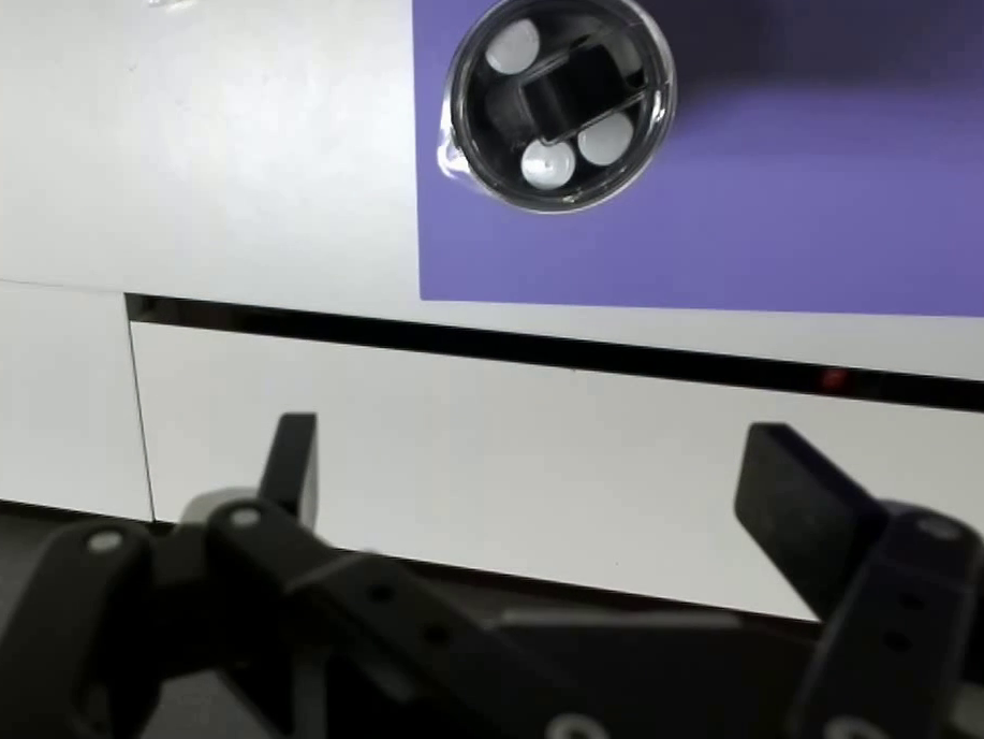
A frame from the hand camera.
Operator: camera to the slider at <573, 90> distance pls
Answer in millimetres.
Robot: 296 mm
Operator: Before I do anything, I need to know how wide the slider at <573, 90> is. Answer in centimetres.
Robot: 2.4 cm
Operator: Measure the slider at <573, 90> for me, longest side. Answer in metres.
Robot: 0.035 m
